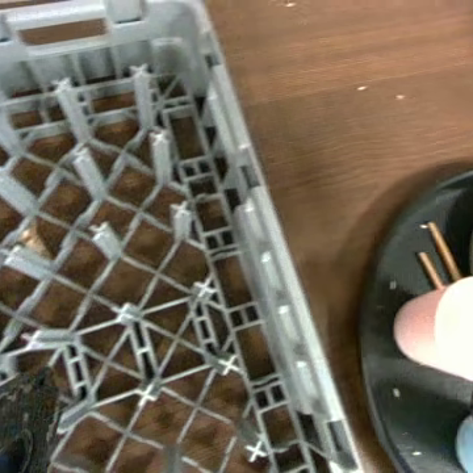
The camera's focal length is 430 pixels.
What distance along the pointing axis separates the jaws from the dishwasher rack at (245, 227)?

Approx. 0.231 metres.

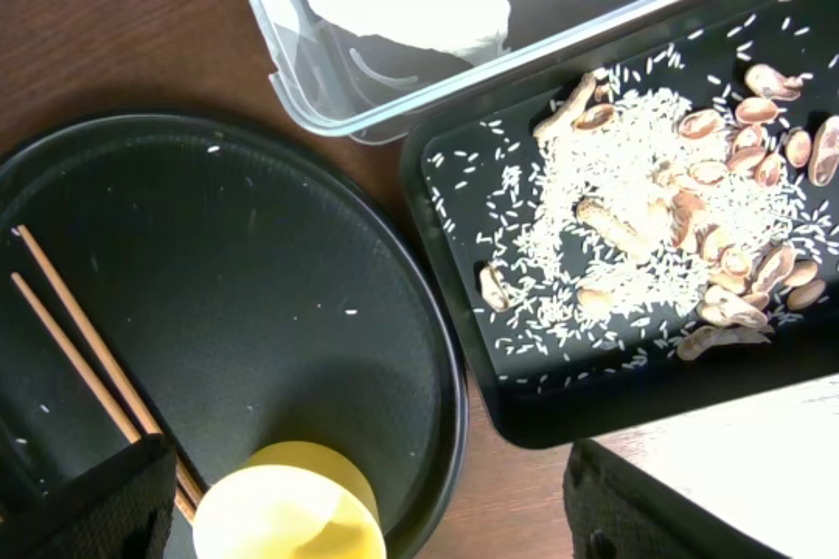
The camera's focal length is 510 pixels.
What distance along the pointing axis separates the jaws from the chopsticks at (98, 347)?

Approx. 0.214 metres.

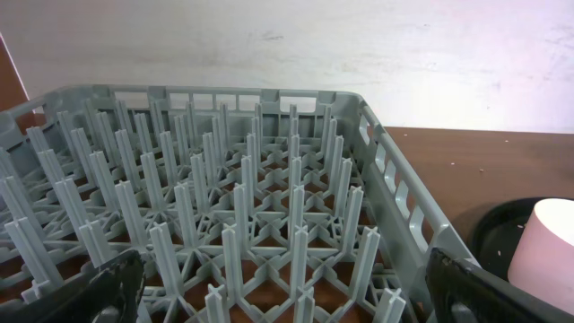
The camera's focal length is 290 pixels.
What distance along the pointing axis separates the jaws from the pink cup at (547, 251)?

Approx. 0.110 metres.

